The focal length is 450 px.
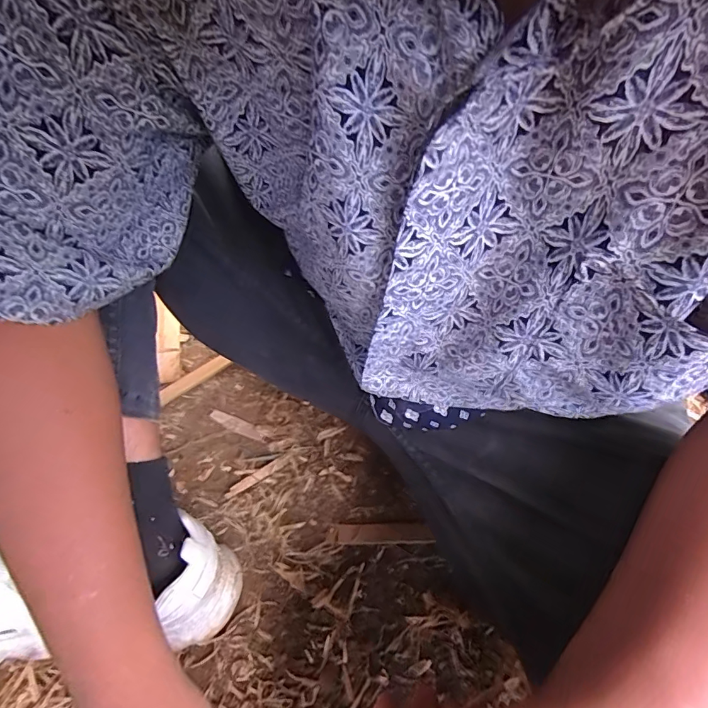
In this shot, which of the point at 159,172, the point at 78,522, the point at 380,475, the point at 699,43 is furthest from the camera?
the point at 380,475

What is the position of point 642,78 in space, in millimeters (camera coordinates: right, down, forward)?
(96, -91, 149)

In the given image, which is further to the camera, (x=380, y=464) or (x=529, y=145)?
(x=380, y=464)

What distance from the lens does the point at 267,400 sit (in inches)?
22.16

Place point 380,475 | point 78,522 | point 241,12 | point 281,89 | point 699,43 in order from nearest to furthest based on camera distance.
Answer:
point 699,43
point 241,12
point 281,89
point 78,522
point 380,475

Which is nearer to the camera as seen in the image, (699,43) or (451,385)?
(699,43)

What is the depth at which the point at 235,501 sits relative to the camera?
460 millimetres

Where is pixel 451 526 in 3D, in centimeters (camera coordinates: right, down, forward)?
(7.0, 12.5, 32.6)

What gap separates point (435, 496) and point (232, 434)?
0.898 feet

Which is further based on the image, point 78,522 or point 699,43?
point 78,522

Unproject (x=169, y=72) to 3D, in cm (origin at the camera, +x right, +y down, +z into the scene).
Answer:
(-8.3, -12.6, 20.2)

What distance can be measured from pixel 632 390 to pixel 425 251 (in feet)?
0.374

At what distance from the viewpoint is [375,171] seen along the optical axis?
7.62 inches

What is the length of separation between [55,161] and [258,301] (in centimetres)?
20.3

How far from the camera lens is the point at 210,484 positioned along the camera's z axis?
476mm

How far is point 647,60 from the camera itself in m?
0.146

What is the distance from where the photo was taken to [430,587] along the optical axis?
0.407 m

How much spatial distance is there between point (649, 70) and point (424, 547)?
402 mm

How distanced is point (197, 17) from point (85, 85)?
0.181 ft

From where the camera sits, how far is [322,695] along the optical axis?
1.141 feet

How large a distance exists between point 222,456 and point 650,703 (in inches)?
16.56

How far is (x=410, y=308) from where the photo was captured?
245 millimetres

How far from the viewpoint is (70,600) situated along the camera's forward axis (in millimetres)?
224
